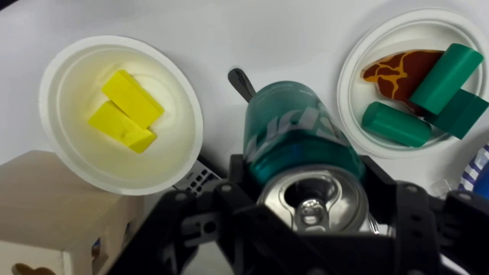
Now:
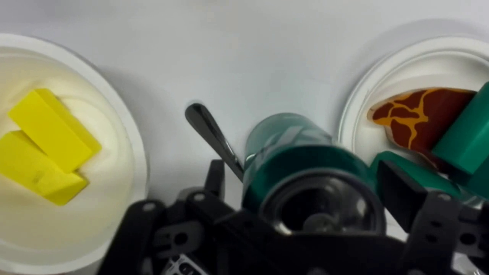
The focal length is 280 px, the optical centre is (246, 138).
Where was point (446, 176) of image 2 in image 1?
[422, 118]
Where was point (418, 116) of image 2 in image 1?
[398, 73]
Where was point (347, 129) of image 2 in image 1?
[343, 87]
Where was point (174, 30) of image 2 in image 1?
[210, 19]
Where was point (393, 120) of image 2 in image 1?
[379, 78]
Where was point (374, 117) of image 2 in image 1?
[364, 76]
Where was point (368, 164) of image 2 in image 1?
[361, 112]
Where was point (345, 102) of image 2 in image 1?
[342, 66]
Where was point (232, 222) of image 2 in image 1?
on the gripper
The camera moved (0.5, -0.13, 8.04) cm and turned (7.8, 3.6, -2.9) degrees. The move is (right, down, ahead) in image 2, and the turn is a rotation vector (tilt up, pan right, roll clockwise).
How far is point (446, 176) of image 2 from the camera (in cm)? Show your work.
In image 1: (422, 118)
Lens distortion: small
Without the rotation = (422, 118) rotated by (-7.8, -3.6, 2.9) degrees = (398, 164)
Disparity in x = 398 - 446 = -48 px
Pixels from centre = 398 - 246 = 152 px
Depth = (focal length × move right - pixels from centre × move ahead) / disparity = (280 × 0.5 - 152 × 8.04) / (-48) = (140 - 1222.08) / (-48) = -1082.08 / (-48) = 22.5 cm
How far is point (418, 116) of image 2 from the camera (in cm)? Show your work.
In image 1: (398, 73)
Lens distortion: small
Without the rotation = (398, 73) rotated by (-7.8, -3.6, 2.9) degrees = (375, 120)
Disparity in x = 375 - 418 = -43 px
Pixels from centre = 375 - 246 = 129 px
Depth = (focal length × move right - pixels from centre × move ahead) / disparity = (280 × 0.5 - 129 × 8.04) / (-43) = (140 - 1037.16) / (-43) = -897.16 / (-43) = 20.9 cm
